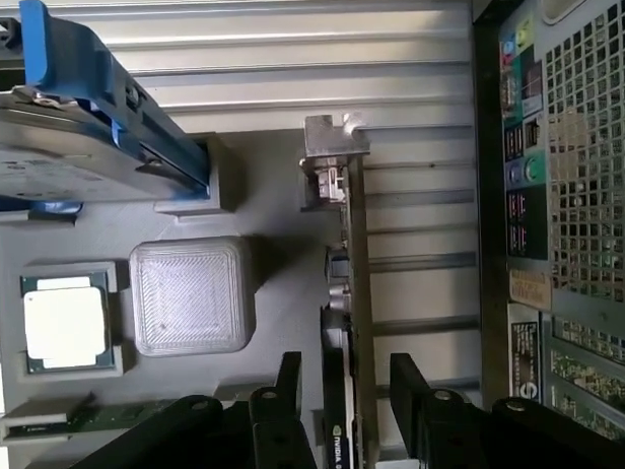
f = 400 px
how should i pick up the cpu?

gently, by its edges

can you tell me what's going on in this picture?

a robot's black gripper is over a grey surface holding computer parts, with a metal computer case on the right.

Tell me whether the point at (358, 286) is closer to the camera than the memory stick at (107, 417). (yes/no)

yes

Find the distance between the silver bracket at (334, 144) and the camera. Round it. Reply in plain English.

The distance between the lens and the silver bracket at (334, 144) is 5 inches.

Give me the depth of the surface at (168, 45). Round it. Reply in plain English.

From where the picture was taken, the surface at (168, 45) is about 10 inches away.

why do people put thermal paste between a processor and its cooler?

it fills tiny air gaps so heat moves into the cooler more easily.

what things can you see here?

a cpu, a ram stick, a drive with a blue caddy, an nvidia card, a computer case and a black gripper

